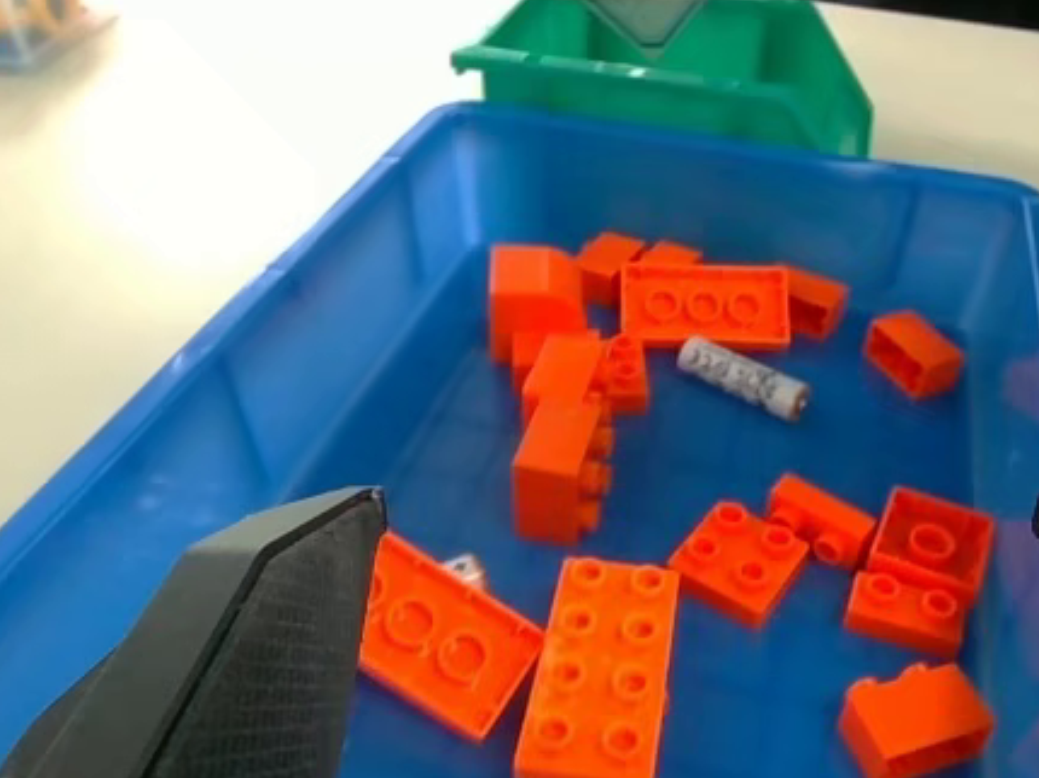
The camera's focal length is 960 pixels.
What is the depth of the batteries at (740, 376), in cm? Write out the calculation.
Actual size ~ 4.6 cm
Opposite edges: (680, 349), (805, 406)
Size in the image = sqrt((805 - 680)**2 + (406 - 349)**2) = 137 px
Distance = focal length * actual size / size in the image = 960 * 4.6 / 137 = 32.2 cm
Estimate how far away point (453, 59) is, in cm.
36.2
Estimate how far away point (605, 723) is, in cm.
20.9
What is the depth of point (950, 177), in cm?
33.8
